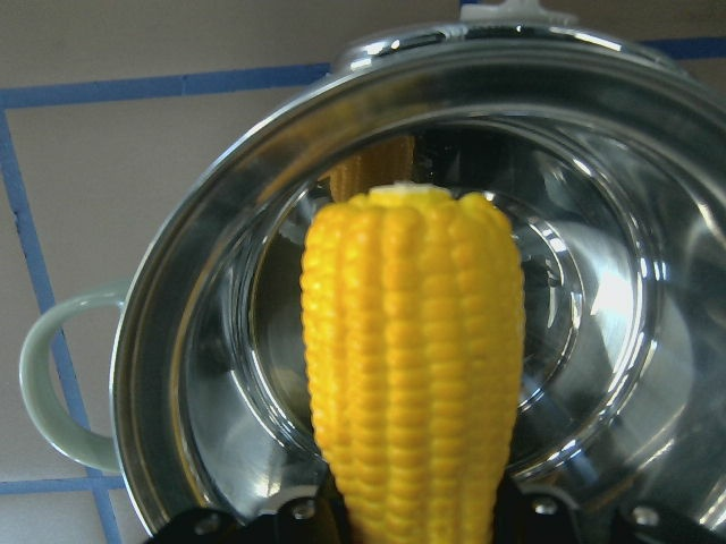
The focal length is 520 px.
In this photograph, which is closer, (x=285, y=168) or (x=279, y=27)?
(x=285, y=168)

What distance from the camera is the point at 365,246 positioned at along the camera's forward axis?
103 millimetres

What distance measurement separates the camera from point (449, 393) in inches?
4.14

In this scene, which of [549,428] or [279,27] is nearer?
[279,27]

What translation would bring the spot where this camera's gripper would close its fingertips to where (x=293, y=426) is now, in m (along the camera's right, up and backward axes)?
(-0.050, -0.021, -0.108)

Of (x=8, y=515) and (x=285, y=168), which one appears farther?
(x=8, y=515)

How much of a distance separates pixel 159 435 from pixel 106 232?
0.493 ft

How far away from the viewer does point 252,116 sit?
0.265 meters

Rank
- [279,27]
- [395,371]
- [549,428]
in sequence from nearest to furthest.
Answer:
[395,371]
[279,27]
[549,428]

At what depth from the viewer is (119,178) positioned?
27.5cm

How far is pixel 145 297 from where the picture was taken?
0.154 m

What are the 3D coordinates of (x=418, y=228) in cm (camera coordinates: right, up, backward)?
(1.0, 0.8, -10.4)

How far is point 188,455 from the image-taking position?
0.189 metres

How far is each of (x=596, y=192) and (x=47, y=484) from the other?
372mm

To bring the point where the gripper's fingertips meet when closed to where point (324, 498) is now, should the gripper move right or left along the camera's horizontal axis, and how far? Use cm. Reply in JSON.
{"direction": "left", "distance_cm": 2.1}

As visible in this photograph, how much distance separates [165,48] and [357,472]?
0.752ft

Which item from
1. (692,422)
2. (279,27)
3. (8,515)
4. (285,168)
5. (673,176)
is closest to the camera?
(285,168)

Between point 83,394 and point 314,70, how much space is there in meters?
0.236

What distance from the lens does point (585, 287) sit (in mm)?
263

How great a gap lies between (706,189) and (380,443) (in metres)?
0.143

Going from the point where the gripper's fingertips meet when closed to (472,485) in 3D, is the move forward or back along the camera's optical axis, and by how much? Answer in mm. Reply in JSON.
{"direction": "back", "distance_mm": 46}

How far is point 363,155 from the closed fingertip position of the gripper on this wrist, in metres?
0.096

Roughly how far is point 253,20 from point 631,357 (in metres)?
0.246

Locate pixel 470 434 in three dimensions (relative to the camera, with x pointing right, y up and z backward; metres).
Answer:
(0.021, -0.034, -0.109)

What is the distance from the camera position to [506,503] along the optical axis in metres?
0.115

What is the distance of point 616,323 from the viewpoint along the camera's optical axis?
260 mm

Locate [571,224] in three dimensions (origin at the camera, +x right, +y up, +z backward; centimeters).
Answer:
(9.7, 2.2, -25.1)
